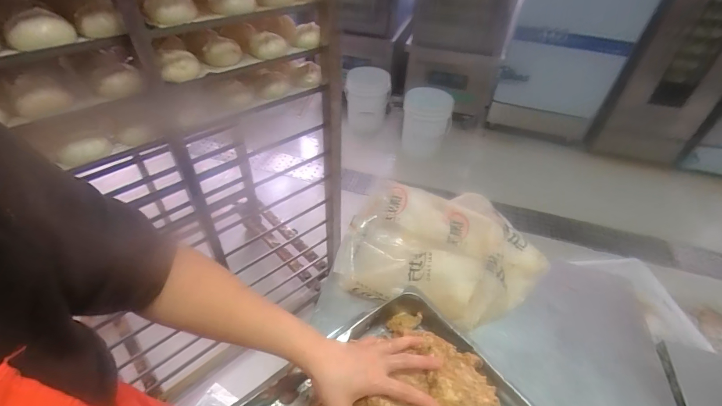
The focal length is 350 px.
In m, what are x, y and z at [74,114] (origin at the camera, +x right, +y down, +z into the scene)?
(-0.512, -0.158, 0.628)

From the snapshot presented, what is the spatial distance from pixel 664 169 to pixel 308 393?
2.484m

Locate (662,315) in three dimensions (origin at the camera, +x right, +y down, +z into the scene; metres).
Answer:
(1.063, 0.399, 1.242)

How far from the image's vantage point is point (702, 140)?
75.50 inches

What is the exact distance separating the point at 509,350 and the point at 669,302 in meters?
1.168

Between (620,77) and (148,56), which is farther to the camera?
(620,77)

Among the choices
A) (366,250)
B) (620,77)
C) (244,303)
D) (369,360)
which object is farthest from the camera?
(620,77)

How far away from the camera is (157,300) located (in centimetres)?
34.4

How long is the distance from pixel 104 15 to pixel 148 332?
776 mm

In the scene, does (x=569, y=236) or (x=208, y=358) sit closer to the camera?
(x=208, y=358)

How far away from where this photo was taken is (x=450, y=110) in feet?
6.656

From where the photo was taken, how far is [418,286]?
0.628 meters

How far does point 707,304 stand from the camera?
1481mm

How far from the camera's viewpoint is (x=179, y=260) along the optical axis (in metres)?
0.345

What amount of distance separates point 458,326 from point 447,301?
43 millimetres

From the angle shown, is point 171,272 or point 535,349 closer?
point 171,272

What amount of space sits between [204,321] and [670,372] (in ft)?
2.497

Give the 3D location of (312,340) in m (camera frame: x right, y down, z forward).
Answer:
(-0.055, 0.155, 0.397)

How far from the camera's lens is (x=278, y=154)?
2254 mm

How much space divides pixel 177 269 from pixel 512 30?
6.428 feet

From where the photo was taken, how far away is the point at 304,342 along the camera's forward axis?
39.1 cm

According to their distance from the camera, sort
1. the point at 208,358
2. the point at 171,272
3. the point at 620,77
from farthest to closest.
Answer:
the point at 620,77 → the point at 208,358 → the point at 171,272

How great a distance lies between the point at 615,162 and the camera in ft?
7.231
